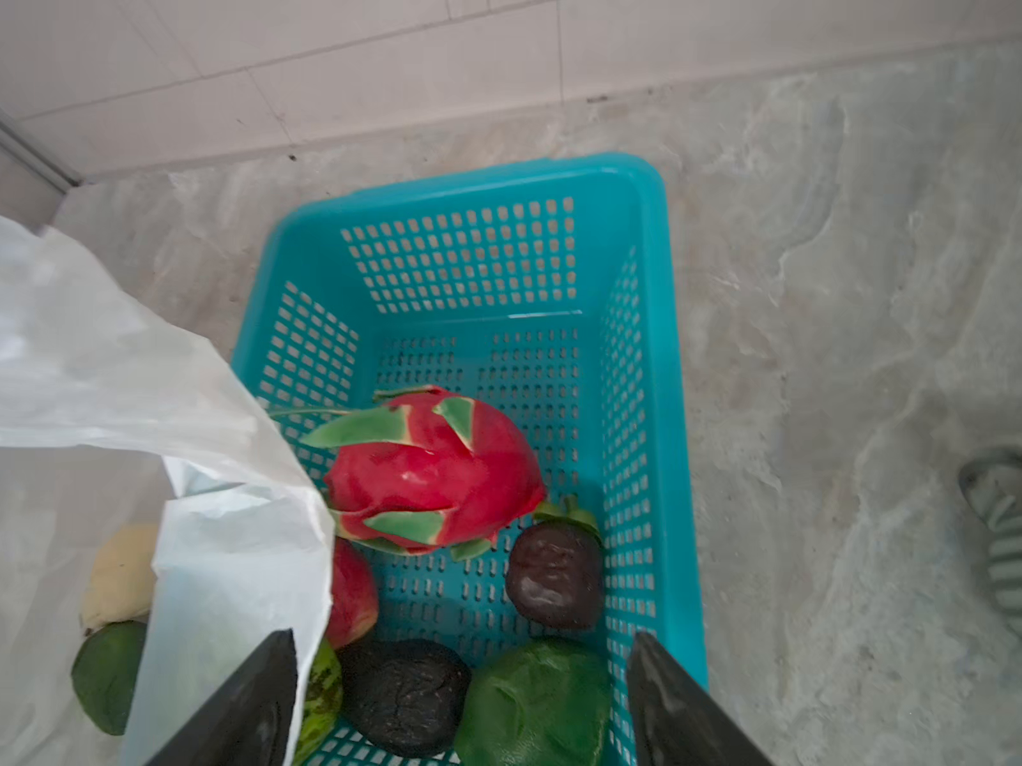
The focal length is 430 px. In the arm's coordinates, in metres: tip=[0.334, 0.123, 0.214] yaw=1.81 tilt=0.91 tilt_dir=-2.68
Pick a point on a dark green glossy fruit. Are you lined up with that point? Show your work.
Dark green glossy fruit: at (534, 696)
Where the gripper would land if lowered straight down: (540, 624)
Offset right in the picture: about -0.003 m
Offset up in the picture: about -0.029 m
Picture right, in the arm's axes = (cos(yaw), sin(yaw)) = (cos(1.81), sin(1.81)) = (-0.237, 0.972)
Picture up, in the arm's axes = (-sin(yaw), cos(yaw)) = (-0.972, -0.237)
Move = offset right * picture right + offset up * picture up = -0.003 * (-0.237, 0.972) + (-0.029) * (-0.972, -0.237) = (0.029, 0.004) m
New position = tip + move = (0.334, 0.123) + (0.029, 0.004) = (0.363, 0.127) m
Distance to move = sqrt(0.029^2 + 0.004^2) = 0.029 m
Lined up (within 0.02 m)? 0.029 >= 0.02, so no
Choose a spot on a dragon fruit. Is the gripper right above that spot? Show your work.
Dragon fruit: at (435, 471)
Where the gripper would land if lowered straight down: (540, 624)
Offset right in the picture: about -0.045 m
Offset up in the picture: about 0.071 m
Picture right, in the arm's axes = (cos(yaw), sin(yaw)) = (cos(1.81), sin(1.81)) = (-0.237, 0.972)
Picture up, in the arm's axes = (-sin(yaw), cos(yaw)) = (-0.972, -0.237)
Move = offset right * picture right + offset up * picture up = -0.045 * (-0.237, 0.972) + 0.071 * (-0.972, -0.237) = (-0.058, -0.061) m
New position = tip + move = (0.334, 0.123) + (-0.058, -0.061) = (0.276, 0.062) m
Distance to move = sqrt((-0.058)^2 + (-0.061)^2) = 0.084 m
Lined up (within 0.02 m)? 0.084 >= 0.02, so no
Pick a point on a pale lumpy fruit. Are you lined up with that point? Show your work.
Pale lumpy fruit: at (121, 576)
Where the gripper would land if lowered straight down: (540, 624)
Offset right in the picture: about -0.302 m
Offset up in the picture: about 0.029 m
Picture right, in the arm's axes = (cos(yaw), sin(yaw)) = (cos(1.81), sin(1.81)) = (-0.237, 0.972)
Picture up, in the arm's axes = (-sin(yaw), cos(yaw)) = (-0.972, -0.237)
Move = offset right * picture right + offset up * picture up = -0.302 * (-0.237, 0.972) + 0.029 * (-0.972, -0.237) = (0.043, -0.300) m
New position = tip + move = (0.334, 0.123) + (0.043, -0.300) = (0.377, -0.177) m
Distance to move = sqrt(0.043^2 + (-0.300)^2) = 0.303 m
Lined up (within 0.02 m)? 0.303 >= 0.02, so no
